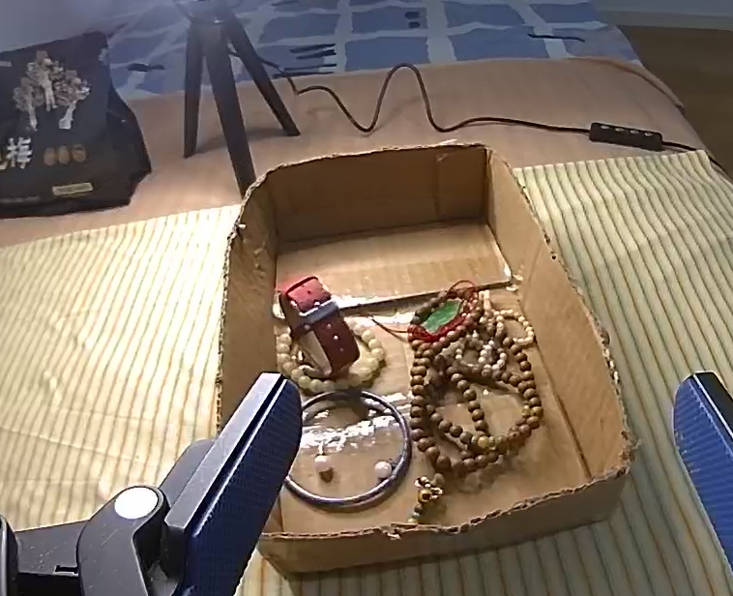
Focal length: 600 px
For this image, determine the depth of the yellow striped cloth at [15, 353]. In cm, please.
Estimated at 38.9 cm.
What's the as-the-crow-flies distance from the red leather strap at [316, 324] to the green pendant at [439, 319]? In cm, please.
Roughly 8.6 cm.
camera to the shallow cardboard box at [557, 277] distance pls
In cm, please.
Estimated at 30.6 cm.
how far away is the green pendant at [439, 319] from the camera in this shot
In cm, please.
The depth is 35.5 cm.
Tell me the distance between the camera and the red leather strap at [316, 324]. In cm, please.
It's about 30.4 cm away.
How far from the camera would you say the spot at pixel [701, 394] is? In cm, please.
I'd say 9.4 cm.
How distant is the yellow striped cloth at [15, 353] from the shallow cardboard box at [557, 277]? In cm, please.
Around 37.9 cm.
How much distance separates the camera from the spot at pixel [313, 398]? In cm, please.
Maybe 32.5 cm.
